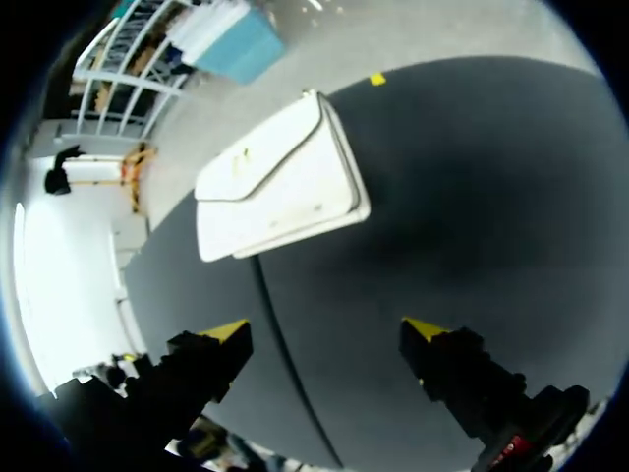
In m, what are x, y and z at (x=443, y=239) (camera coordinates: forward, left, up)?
(0.173, -0.112, 0.005)

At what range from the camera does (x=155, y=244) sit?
443mm

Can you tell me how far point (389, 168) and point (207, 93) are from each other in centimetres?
230.1

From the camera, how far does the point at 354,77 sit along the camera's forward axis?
918 mm

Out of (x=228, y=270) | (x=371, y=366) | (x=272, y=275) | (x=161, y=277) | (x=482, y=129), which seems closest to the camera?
(x=482, y=129)

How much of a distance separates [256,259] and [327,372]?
0.590 ft

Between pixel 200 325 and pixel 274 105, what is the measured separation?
134.0 cm

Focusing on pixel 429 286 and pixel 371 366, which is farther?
pixel 371 366

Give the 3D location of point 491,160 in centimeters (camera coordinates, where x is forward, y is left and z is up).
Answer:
(14.1, -16.3, 8.1)

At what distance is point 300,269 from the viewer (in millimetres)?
241

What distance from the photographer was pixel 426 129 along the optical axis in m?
0.166

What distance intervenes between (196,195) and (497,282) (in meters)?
0.358

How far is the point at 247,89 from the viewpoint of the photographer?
1.233m

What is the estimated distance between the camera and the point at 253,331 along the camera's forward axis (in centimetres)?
29.0

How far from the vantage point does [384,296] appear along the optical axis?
20.1 centimetres

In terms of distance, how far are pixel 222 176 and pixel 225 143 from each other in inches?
58.69

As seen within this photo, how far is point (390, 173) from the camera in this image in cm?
18.8

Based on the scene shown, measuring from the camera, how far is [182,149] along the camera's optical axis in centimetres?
166.8

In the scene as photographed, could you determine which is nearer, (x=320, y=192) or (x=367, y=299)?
(x=320, y=192)

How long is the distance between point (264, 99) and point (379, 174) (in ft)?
4.696

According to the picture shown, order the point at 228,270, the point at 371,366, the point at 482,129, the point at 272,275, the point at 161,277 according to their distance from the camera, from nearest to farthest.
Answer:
1. the point at 482,129
2. the point at 371,366
3. the point at 272,275
4. the point at 228,270
5. the point at 161,277

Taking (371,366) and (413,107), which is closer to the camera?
(413,107)

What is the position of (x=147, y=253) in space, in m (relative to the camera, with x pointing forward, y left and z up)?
(0.487, 0.555, -0.028)
